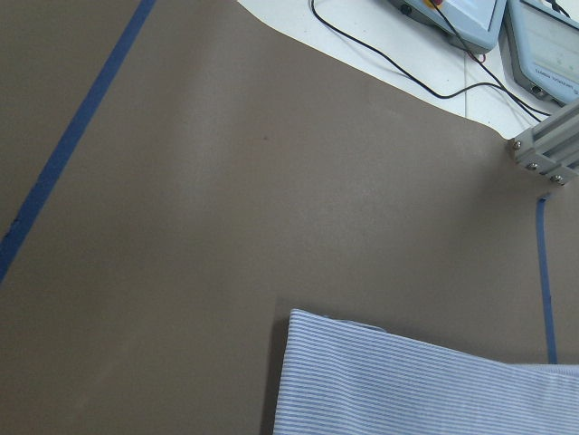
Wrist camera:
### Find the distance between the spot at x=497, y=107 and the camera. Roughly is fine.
Its depth is about 641mm.

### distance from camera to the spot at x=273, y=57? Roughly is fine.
Somewhere near 362mm.

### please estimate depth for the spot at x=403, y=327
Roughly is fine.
Maybe 303mm.

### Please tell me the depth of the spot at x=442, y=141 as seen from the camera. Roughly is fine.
I'd say 400mm.

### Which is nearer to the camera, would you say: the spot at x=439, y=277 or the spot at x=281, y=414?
The spot at x=281, y=414 is nearer the lens.

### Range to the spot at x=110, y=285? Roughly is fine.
I'd say 241mm.

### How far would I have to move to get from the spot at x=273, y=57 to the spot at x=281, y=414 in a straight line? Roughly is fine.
Just about 278mm.

